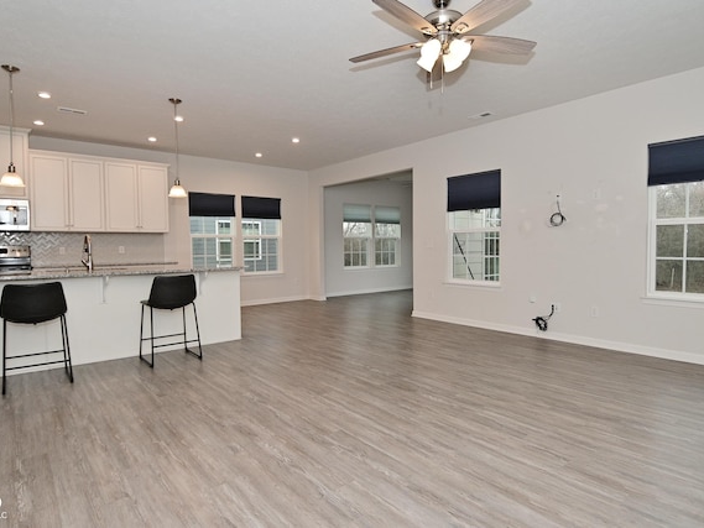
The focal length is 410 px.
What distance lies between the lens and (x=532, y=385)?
3528mm

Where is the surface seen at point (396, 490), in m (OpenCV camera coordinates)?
(0.22, 1.13, 2.04)

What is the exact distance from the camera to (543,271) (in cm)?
525

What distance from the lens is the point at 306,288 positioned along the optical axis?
934cm

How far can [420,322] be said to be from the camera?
21.1ft

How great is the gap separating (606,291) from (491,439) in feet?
10.0

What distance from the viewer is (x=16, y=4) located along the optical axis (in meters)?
2.78

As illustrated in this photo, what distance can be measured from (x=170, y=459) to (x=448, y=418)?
70.9 inches

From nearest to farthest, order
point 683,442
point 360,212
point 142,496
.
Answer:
point 142,496 < point 683,442 < point 360,212

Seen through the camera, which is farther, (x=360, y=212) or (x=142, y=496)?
(x=360, y=212)

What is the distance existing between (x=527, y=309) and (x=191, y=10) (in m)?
4.93

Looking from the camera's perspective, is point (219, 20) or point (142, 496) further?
point (219, 20)

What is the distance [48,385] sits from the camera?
362cm

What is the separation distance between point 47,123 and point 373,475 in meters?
6.08

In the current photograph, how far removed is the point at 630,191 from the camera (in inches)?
177

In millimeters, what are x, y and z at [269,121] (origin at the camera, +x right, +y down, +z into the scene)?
(-1110, -1905, 5464)

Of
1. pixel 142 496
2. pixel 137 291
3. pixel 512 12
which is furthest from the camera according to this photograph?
pixel 137 291

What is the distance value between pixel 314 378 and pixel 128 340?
2.30 metres

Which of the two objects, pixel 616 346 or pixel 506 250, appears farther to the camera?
pixel 506 250

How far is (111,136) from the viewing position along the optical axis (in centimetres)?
613

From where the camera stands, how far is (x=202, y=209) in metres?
7.66

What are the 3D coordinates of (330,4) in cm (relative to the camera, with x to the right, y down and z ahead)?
(-15, -181, 285)

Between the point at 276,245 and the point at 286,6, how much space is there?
6.26 m
